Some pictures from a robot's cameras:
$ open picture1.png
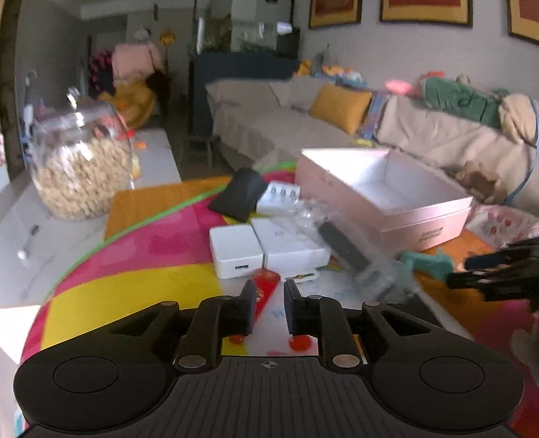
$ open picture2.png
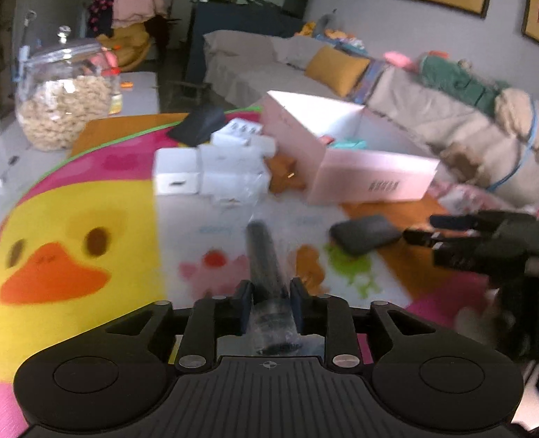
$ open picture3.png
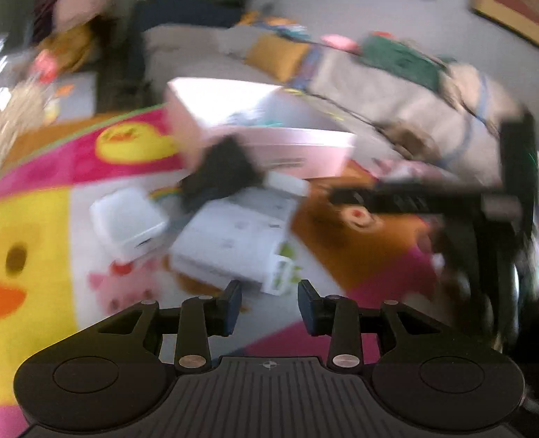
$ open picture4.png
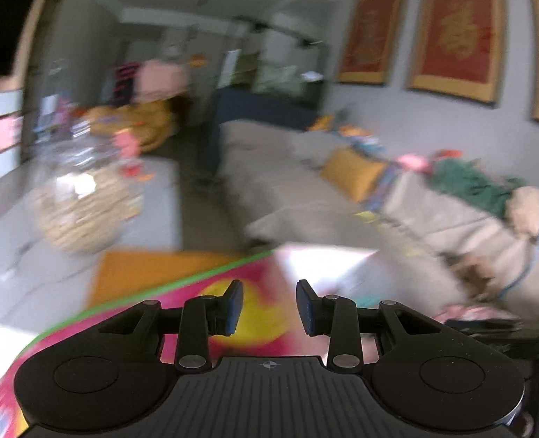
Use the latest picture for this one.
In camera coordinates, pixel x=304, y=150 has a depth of 206cm.
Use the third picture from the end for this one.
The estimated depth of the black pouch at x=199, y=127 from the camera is 32cm.
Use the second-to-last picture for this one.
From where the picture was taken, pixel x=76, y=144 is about 26cm away.
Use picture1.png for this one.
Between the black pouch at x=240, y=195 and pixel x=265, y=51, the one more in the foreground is the black pouch at x=240, y=195.
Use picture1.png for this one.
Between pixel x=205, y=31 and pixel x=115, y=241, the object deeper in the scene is pixel x=205, y=31.
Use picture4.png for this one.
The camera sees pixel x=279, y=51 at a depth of 277cm.
